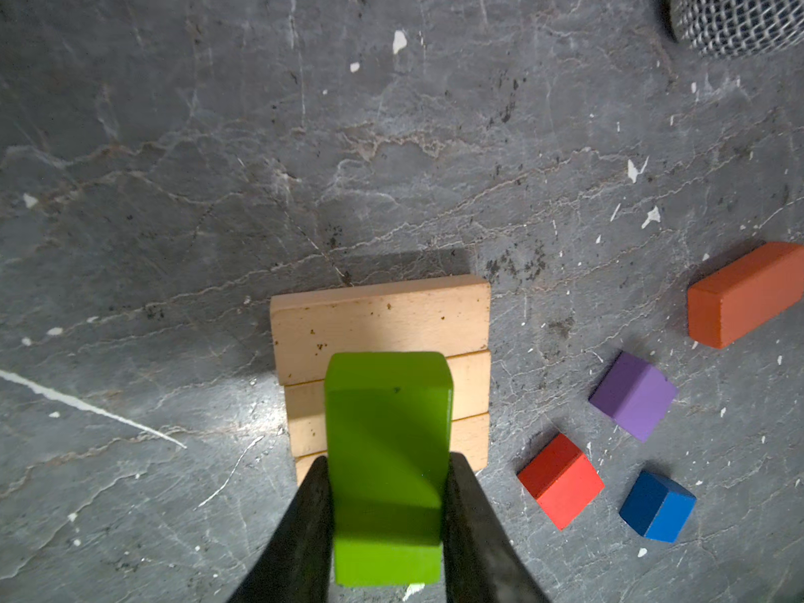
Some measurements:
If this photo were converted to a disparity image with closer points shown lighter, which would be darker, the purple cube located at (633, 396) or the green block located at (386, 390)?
the purple cube

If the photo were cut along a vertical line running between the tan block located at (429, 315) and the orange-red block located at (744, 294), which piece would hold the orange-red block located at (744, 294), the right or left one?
right

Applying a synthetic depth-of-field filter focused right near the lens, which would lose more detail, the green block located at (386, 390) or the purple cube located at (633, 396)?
the purple cube

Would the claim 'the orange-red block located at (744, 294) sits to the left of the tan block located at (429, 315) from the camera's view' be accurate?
no

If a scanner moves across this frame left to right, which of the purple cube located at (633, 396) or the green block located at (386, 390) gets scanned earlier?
the green block

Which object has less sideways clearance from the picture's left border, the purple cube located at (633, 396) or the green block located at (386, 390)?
the green block

